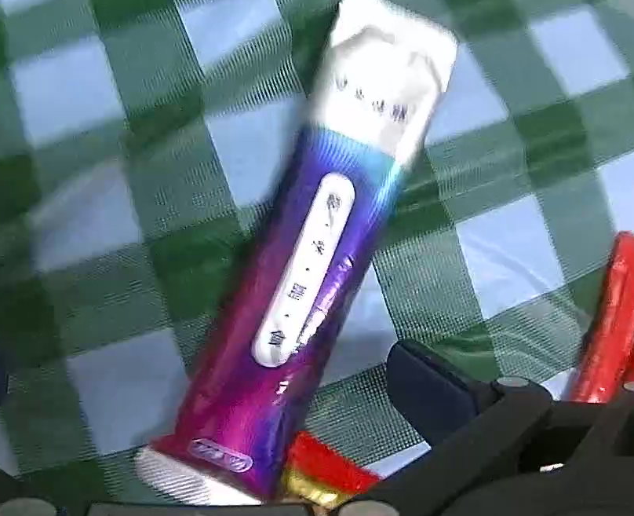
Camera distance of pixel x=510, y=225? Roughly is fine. ~17 centimetres
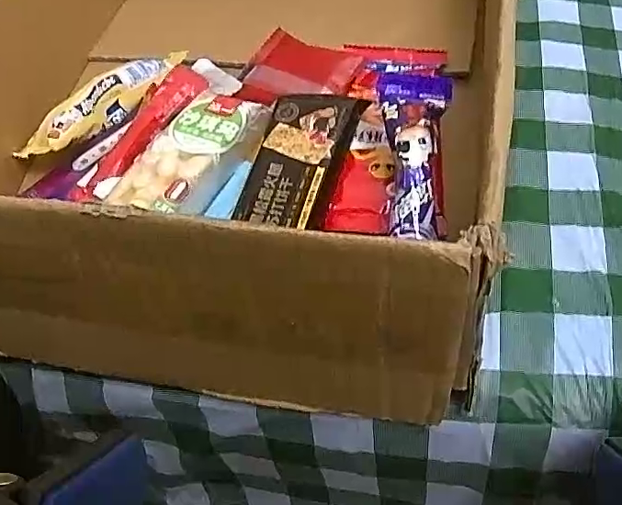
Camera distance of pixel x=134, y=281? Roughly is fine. ~26 centimetres
